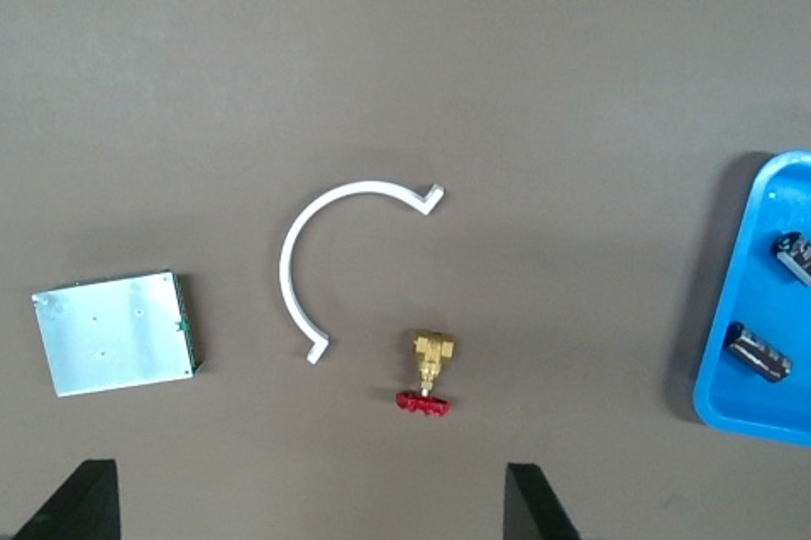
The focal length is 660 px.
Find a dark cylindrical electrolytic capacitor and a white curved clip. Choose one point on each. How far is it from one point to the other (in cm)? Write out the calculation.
Dark cylindrical electrolytic capacitor: at (744, 344), depth ≈ 59.8 cm
White curved clip: at (356, 188), depth ≈ 59.7 cm
Gap in the image plane ≈ 38.3 cm
Depth gap = 59.8 − 59.7 = 0.1 cm
Straight-line distance = √(gap in the image plane² + depth gap²) = √(38.3² + 0.1²) = 38.3 cm
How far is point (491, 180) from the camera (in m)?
0.603
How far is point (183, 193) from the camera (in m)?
0.607
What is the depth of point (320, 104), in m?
0.593
